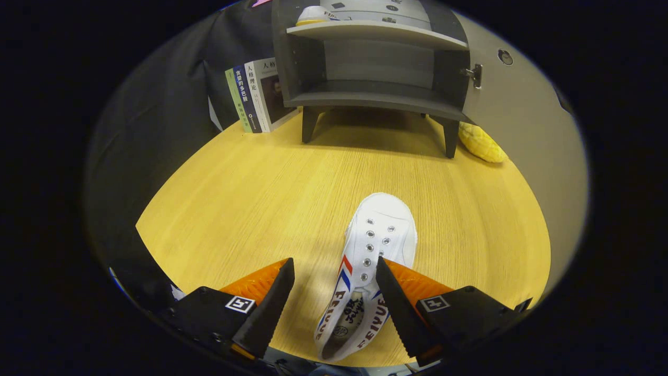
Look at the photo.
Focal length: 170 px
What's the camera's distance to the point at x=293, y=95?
29.0 cm
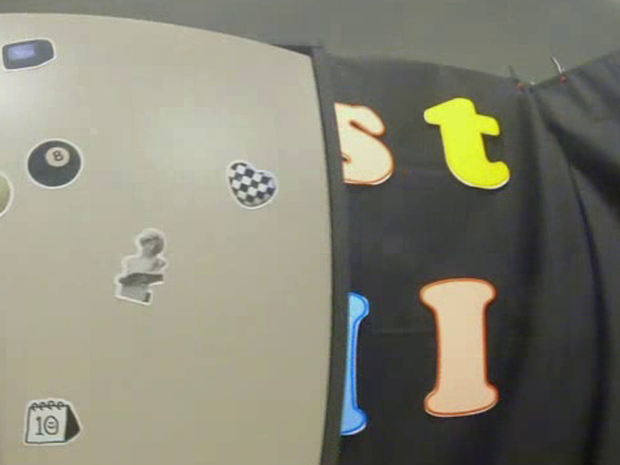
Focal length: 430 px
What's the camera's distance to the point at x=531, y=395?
99.1 cm
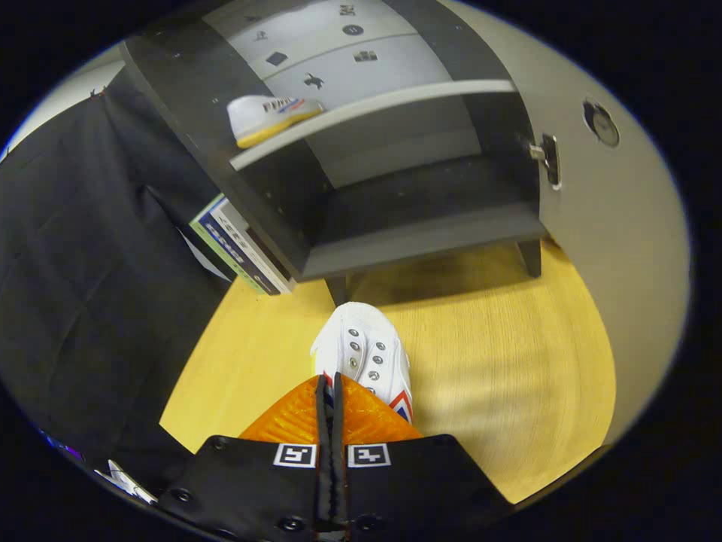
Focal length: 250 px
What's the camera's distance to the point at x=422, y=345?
33.2 cm
